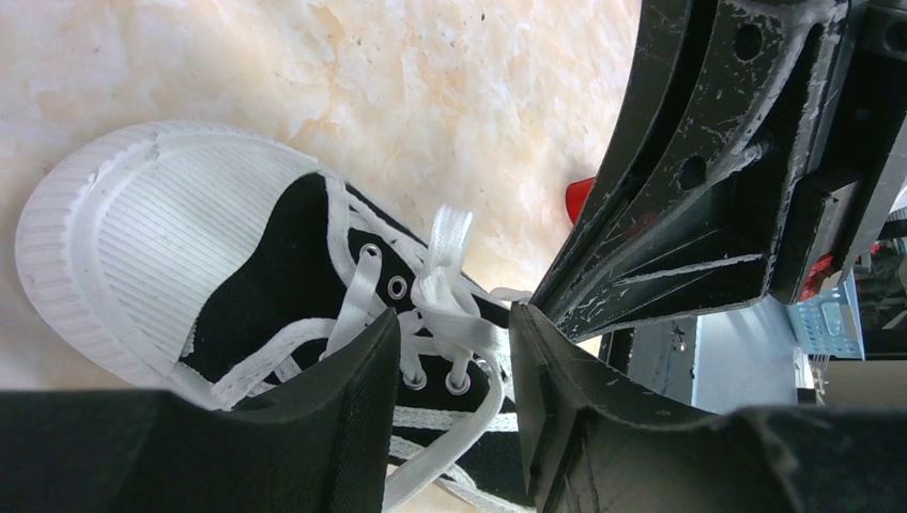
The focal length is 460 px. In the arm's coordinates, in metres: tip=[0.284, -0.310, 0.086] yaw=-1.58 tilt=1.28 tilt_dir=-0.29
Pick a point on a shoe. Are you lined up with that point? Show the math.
Shoe: pixel (212, 262)
Going straight down, the gripper lands at: (460, 316)
Gap right in the picture ≈ -0.068 m
Gap up in the picture ≈ 0.010 m
Picture right, in the arm's axes = (cos(yaw), sin(yaw)) = (cos(-1.58), sin(-1.58)) = (-0.009, -1.000)
Picture up, in the arm's axes = (-sin(yaw), cos(yaw)) = (1.000, -0.009)
Move = gap right × picture right + gap up × picture up = -0.068 × (-0.009, -1.000) + 0.010 × (1.000, -0.009) = (0.011, 0.068) m
Goal = tip + move = (0.284, -0.310) + (0.011, 0.068) = (0.295, -0.242) m
Distance to move = √(0.011² + 0.068²) = 0.069 m
Lined up (within 0.02 m)? 0.069 ≥ 0.02, so no
